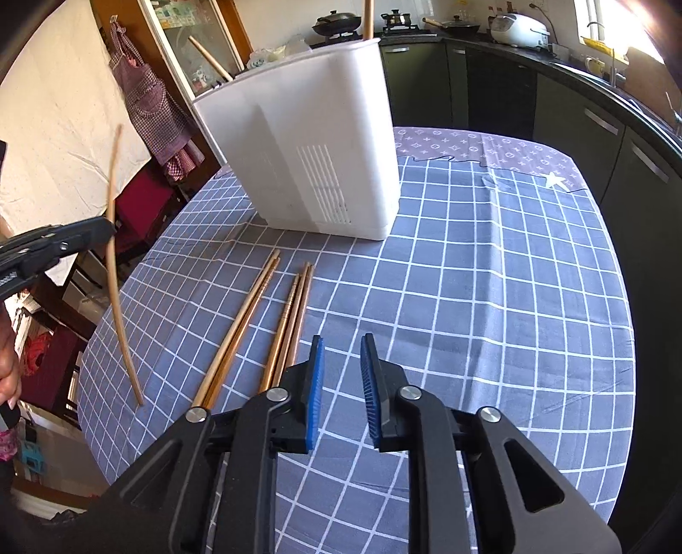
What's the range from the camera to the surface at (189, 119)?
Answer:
903 mm
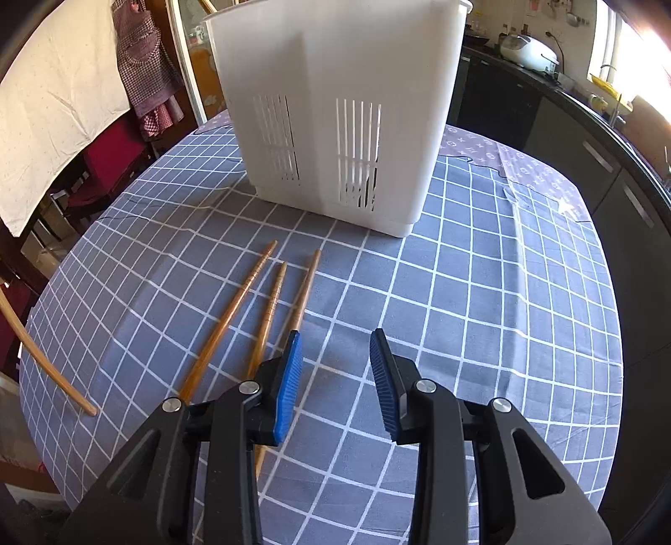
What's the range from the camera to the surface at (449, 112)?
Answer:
1244 mm
